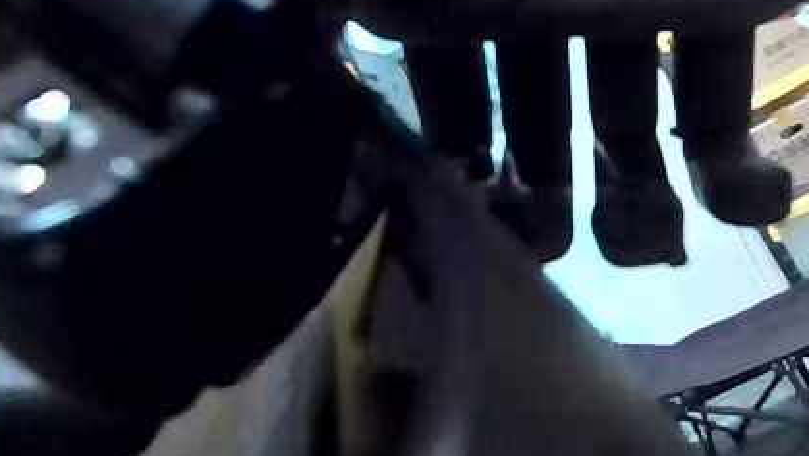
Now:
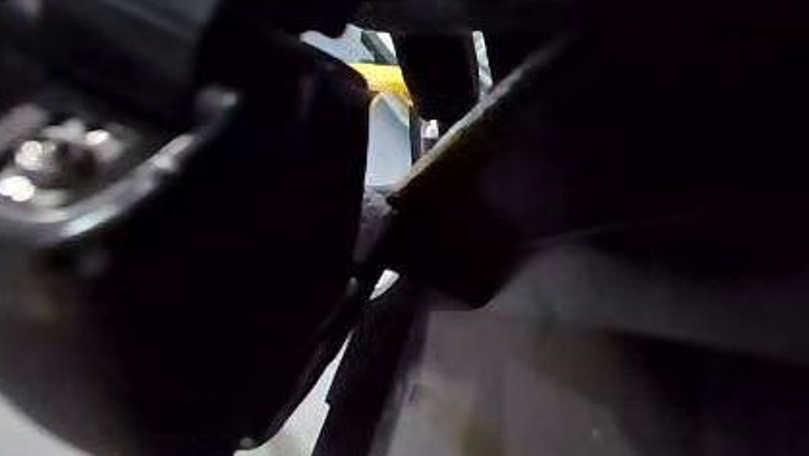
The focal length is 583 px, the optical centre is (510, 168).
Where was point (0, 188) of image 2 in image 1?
moved
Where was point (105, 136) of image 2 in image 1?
moved
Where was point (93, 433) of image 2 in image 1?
on the gripper
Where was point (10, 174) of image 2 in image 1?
moved
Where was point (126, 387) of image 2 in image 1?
on the gripper
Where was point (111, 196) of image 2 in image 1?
moved
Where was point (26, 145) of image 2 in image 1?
moved
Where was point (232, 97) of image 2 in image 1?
on the gripper
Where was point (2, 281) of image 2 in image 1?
on the gripper
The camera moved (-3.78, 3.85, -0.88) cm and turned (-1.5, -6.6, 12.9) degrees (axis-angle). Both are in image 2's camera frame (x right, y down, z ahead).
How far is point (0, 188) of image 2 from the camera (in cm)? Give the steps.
Match in image 1: it moved, so can't triangulate
Depth ~ 5.1 cm
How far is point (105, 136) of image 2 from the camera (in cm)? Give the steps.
Match in image 1: it moved, so can't triangulate
Depth ~ 5.5 cm
